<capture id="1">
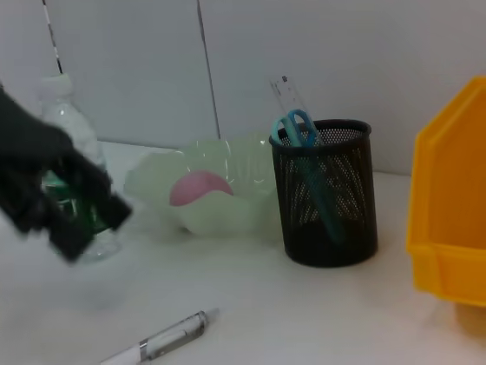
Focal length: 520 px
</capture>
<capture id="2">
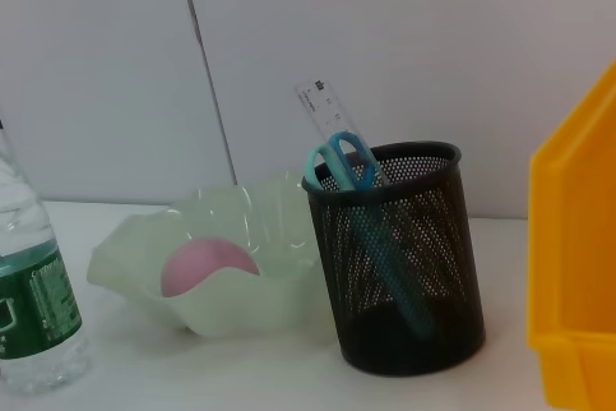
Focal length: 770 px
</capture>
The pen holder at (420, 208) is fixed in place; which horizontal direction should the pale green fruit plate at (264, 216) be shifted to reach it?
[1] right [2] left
1
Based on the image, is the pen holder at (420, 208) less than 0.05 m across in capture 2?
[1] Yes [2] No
2
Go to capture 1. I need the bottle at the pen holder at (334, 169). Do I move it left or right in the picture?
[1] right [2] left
1
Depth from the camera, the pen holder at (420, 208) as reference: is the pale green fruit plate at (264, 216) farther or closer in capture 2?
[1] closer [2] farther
2
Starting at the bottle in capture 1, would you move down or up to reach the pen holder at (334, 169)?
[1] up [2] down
2
